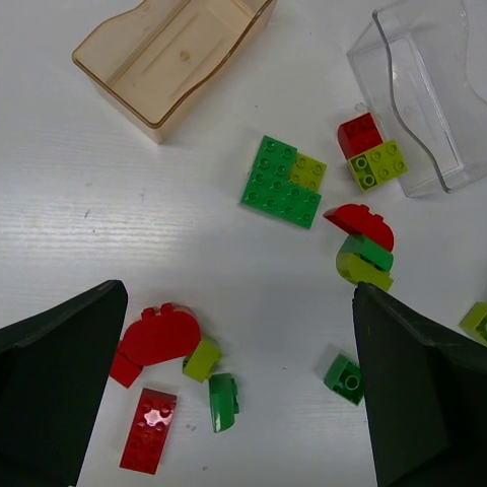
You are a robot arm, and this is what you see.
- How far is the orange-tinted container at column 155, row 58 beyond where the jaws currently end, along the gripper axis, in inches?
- I'd say 10.7 inches.
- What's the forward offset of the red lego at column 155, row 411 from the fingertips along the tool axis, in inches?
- About 0.9 inches, forward only.
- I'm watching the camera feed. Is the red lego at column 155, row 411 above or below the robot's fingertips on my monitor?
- In the picture, the red lego at column 155, row 411 is below the robot's fingertips.
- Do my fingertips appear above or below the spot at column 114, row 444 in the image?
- The fingertips appear above the spot at column 114, row 444 in the image.
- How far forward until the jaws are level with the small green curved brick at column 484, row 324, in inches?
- Approximately 4.1 inches.
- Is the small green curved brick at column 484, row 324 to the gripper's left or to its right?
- Looks like right.
